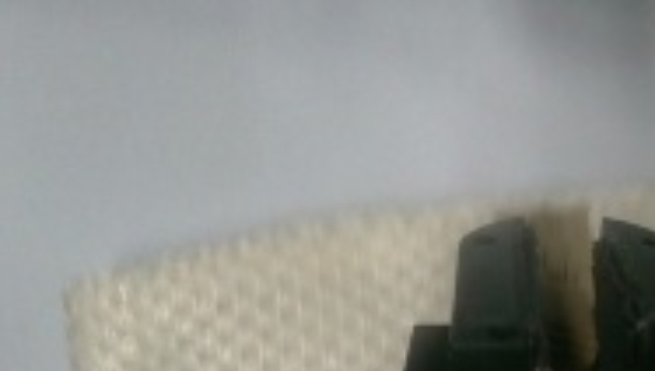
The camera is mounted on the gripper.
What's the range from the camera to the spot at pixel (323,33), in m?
0.153 metres
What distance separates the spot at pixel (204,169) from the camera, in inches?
5.9 inches
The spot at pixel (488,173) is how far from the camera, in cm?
14.0 centimetres
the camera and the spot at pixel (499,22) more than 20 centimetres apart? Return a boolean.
false
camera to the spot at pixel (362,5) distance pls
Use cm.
15.3 centimetres
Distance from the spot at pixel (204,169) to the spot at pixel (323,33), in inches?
1.4 inches
